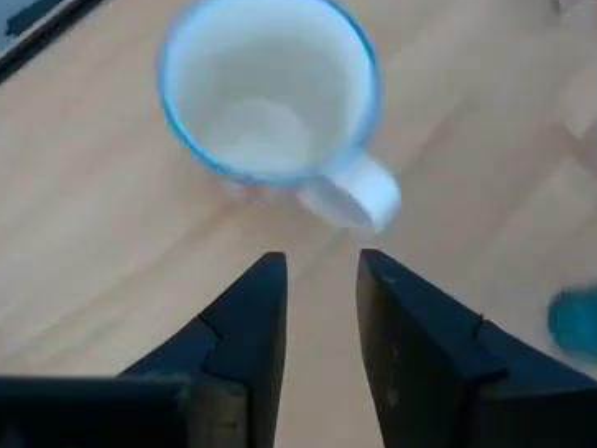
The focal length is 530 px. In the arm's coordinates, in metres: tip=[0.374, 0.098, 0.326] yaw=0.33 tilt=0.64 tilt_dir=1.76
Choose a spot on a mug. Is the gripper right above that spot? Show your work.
Mug: at (270, 81)
Going straight down, the gripper lands at: (248, 324)
Offset right in the image ≈ -0.003 m
Offset up in the image ≈ 0.093 m
Image right, in the arm's axes = (cos(yaw), sin(yaw)) = (cos(0.33), sin(0.33)) = (0.946, 0.324)
Image up, in the arm's axes = (-sin(yaw), cos(yaw)) = (-0.324, 0.946)
Move = offset right × image right + offset up × image up = -0.003 × (0.946, 0.324) + 0.093 × (-0.324, 0.946) = (-0.033, 0.087) m
Goal = tip + move = (0.374, 0.098) + (-0.033, 0.087) = (0.341, 0.185) m
Distance to move = √((-0.033)² + 0.087²) = 0.093 m
Lined up (within 0.02 m)? 0.093 ≥ 0.02, so no
